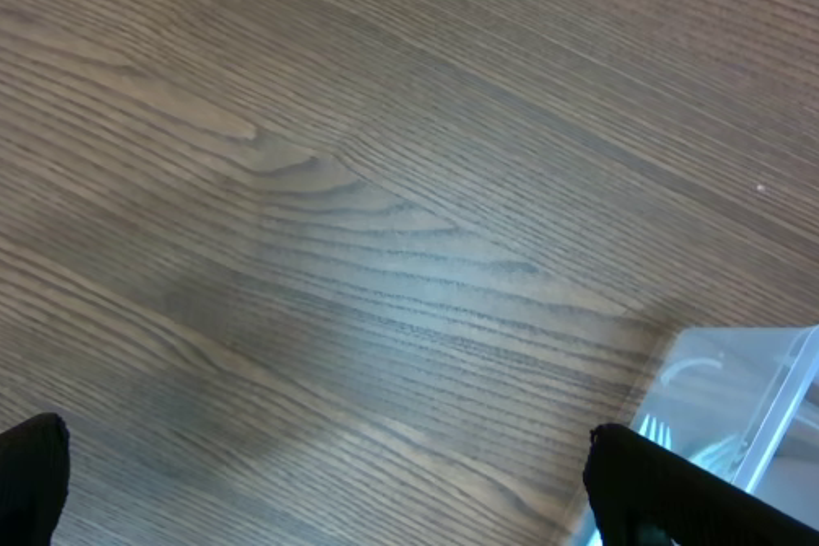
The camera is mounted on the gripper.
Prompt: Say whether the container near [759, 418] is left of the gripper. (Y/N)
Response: N

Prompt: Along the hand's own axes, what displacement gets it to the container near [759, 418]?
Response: 18.6 cm right, then 9.1 cm down, then 10.2 cm forward

